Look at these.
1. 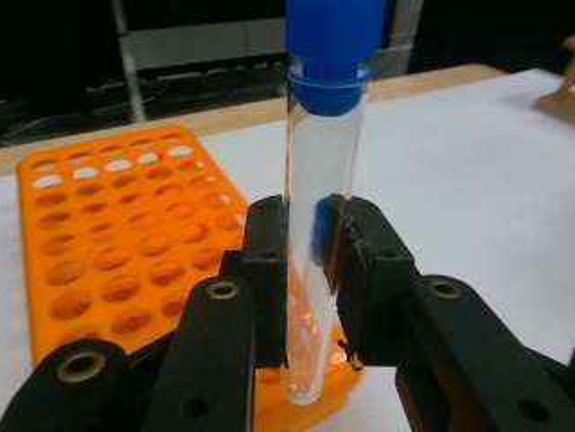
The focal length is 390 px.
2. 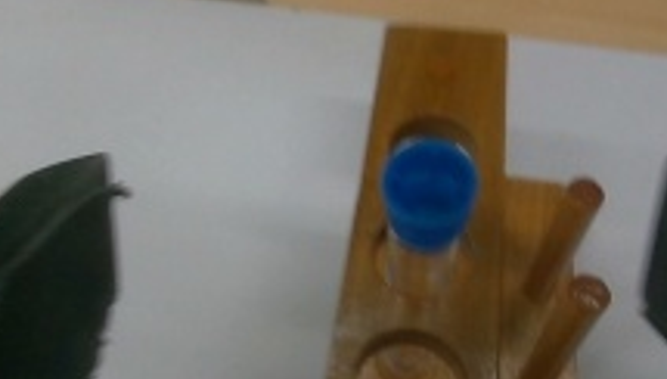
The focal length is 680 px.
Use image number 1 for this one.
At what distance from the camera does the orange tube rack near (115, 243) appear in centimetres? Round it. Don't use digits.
twenty-one centimetres
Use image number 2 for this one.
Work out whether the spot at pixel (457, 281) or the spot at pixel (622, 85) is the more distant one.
the spot at pixel (622, 85)
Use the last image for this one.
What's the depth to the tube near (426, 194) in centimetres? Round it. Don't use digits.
twelve centimetres
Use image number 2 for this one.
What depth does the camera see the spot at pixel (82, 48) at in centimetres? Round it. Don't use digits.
thirty-two centimetres
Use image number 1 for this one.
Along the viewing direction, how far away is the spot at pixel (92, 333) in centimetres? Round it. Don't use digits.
seventeen centimetres
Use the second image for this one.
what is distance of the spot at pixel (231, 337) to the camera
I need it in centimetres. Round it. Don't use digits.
twenty-three centimetres
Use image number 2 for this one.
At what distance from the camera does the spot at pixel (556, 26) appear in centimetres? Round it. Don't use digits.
thirty-four centimetres
